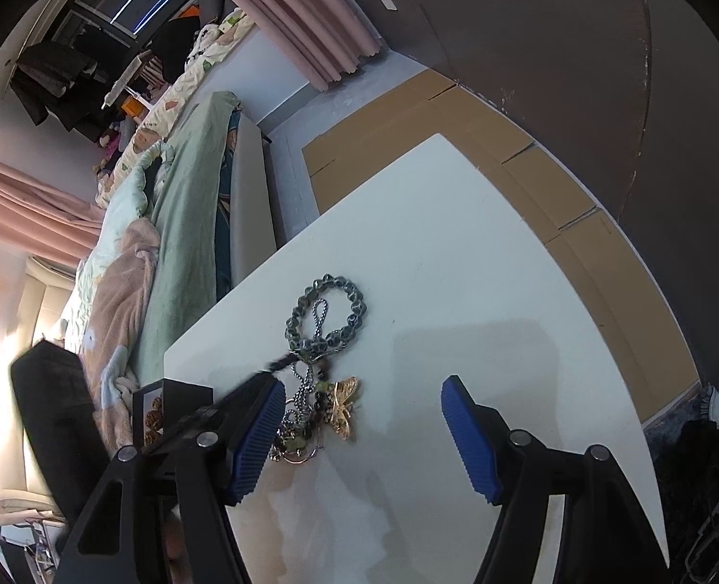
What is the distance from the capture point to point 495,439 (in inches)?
2.85

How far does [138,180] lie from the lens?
68.7cm

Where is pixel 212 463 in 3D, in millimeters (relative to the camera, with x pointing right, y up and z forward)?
(-42, -48, 66)

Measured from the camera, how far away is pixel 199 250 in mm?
564

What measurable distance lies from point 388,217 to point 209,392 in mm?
246

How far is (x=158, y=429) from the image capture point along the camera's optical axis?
203 mm

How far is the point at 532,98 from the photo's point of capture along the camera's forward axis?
51.8 centimetres

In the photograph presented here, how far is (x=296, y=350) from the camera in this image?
22.2cm

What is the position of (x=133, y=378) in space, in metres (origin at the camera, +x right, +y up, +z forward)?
(-0.410, -0.152, 0.404)

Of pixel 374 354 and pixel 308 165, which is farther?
pixel 308 165

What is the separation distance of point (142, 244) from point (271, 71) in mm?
1262

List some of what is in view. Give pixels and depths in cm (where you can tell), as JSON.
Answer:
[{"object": "bead strand", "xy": [309, 421]}, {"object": "bed", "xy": [179, 205], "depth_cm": 60.0}, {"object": "gold butterfly brooch", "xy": [343, 407], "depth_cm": 18.7}, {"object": "bracelet", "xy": [327, 318]}]

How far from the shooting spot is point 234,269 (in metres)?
0.651

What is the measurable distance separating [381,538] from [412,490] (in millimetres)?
44

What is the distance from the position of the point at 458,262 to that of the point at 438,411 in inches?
3.62

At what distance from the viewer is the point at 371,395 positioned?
0.602 ft

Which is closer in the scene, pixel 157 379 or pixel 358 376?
pixel 358 376

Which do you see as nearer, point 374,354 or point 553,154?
point 374,354
